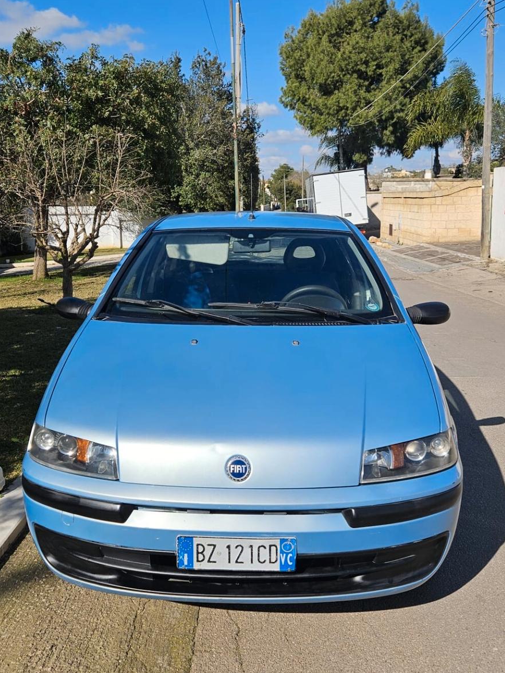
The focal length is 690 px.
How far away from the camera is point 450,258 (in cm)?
2058

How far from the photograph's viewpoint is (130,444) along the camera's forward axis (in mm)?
2516

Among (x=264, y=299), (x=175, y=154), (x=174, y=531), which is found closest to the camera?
(x=174, y=531)

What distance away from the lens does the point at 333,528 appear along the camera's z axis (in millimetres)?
2417

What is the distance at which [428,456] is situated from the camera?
2649 millimetres

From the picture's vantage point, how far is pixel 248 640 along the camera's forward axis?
9.12 feet

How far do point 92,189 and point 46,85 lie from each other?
137 inches

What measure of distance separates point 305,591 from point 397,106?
4234 centimetres

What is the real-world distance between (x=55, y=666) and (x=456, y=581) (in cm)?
176

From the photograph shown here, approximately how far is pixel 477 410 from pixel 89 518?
4038 mm

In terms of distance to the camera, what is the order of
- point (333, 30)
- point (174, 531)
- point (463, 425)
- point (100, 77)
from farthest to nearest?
point (333, 30) → point (100, 77) → point (463, 425) → point (174, 531)

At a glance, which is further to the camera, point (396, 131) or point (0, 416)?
point (396, 131)

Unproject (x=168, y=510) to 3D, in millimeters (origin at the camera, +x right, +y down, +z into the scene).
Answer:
(-296, 610, 2429)

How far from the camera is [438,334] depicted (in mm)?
9158

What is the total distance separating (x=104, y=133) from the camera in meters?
14.9

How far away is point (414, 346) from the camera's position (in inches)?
126

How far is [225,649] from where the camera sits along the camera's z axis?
8.93 ft

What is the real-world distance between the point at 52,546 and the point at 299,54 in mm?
46027

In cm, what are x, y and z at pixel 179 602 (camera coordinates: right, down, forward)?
(-31, 111, 291)

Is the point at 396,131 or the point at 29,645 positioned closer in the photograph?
the point at 29,645

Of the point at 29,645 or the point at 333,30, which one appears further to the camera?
the point at 333,30

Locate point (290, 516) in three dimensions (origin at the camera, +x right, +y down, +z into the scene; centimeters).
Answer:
(13, 63, 241)

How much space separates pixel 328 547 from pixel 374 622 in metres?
0.69
